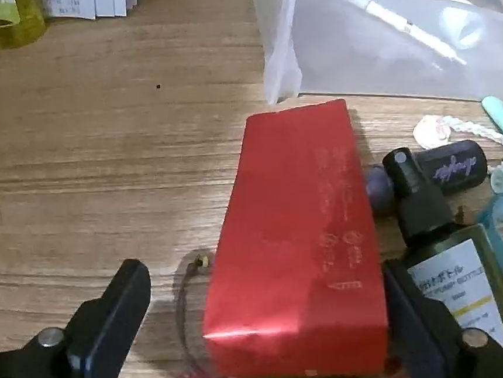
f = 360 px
What's the red box's width?
[A] 1.1 inches
[B] 0.5 inches
[C] 2.1 inches
C

Estimate depth: the cluttered wood-grain bench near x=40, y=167.
[A] 1.3 inches
[B] 3.8 inches
[C] 6.4 inches
[D] 2.2 inches
C

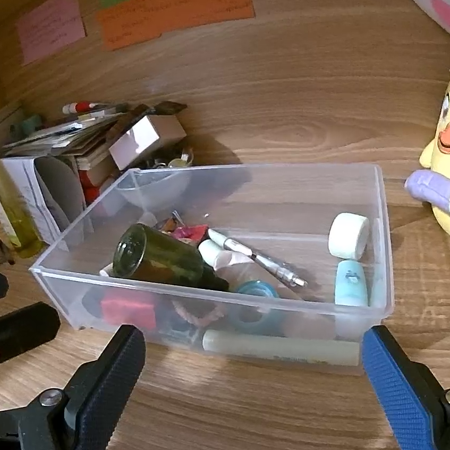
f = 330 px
What's the white roll's width?
[A] 1.3 inches
[B] 0.3 inches
[C] 0.6 inches
[D] 2.8 inches
A

Estimate depth: the white roll.
[A] 4.9 inches
[B] 10.3 inches
B

